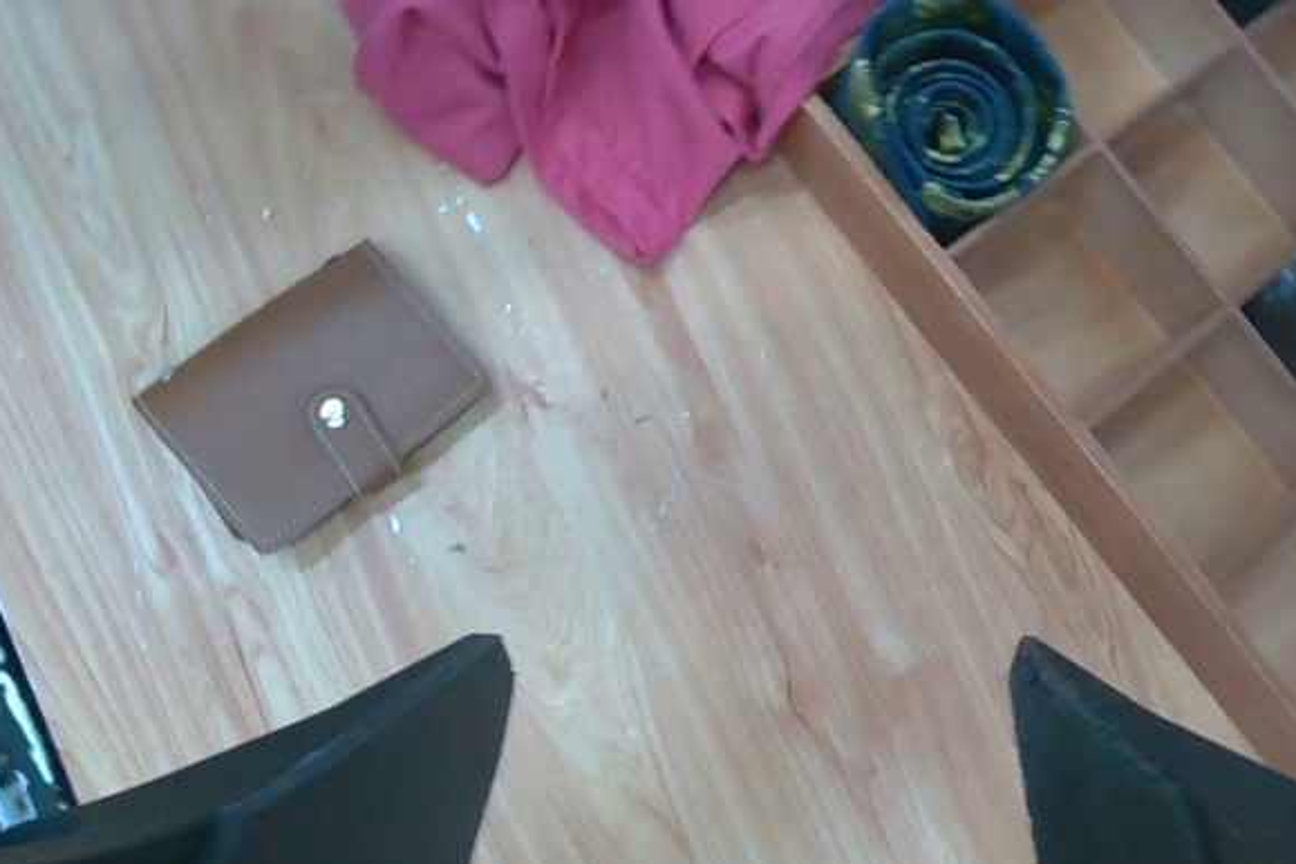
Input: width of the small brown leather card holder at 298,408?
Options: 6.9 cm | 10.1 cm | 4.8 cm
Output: 10.1 cm
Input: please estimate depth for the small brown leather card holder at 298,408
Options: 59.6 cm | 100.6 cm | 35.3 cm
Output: 35.3 cm
